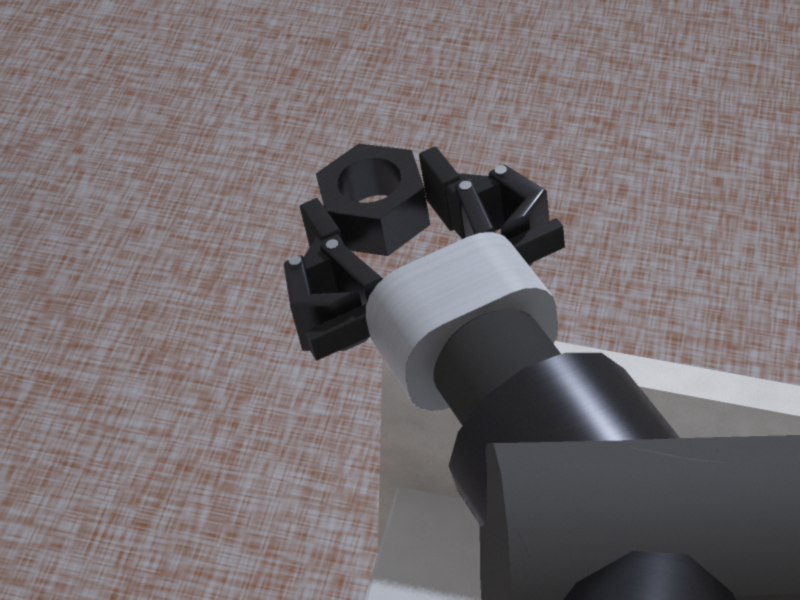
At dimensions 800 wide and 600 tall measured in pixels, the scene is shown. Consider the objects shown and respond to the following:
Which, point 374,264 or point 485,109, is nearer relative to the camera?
point 374,264

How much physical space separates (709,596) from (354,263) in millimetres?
199

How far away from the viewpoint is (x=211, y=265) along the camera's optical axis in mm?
1950

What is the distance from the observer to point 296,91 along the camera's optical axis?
7.122 feet

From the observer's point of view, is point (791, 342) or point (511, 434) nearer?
point (511, 434)

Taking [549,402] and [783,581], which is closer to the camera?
[783,581]

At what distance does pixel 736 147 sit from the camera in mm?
2115

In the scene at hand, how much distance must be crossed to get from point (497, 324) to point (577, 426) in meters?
0.063

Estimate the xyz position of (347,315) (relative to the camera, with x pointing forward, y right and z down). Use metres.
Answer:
(0.603, -0.019, 0.006)

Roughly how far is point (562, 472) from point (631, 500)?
0.071 ft

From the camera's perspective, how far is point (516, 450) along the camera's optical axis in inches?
19.86

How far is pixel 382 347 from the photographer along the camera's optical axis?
596mm

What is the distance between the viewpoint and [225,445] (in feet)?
5.798

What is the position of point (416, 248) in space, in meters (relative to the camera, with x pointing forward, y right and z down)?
(1.977, 0.019, -0.061)

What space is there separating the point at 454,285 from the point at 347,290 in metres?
0.051

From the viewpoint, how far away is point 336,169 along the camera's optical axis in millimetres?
649

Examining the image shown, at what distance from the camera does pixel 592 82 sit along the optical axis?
2.198m
